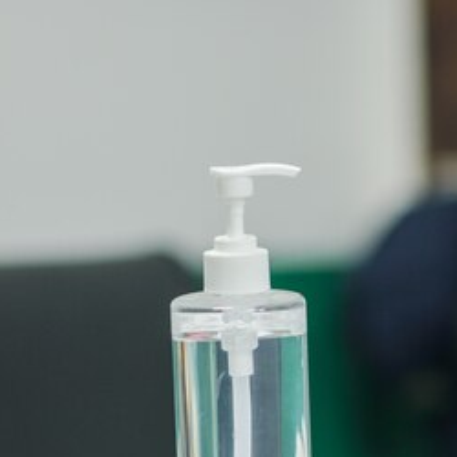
the spot at column 70, row 371 or the pump nozzle farther away - The spot at column 70, row 371.
measured depth of the clear plastic pump bottle - 145 cm.
depth of the spot at column 94, row 351 - 218 cm.
the spot at column 212, row 435 camera range - 145 cm.
estimated depth of the spot at column 244, row 357 - 145 cm.
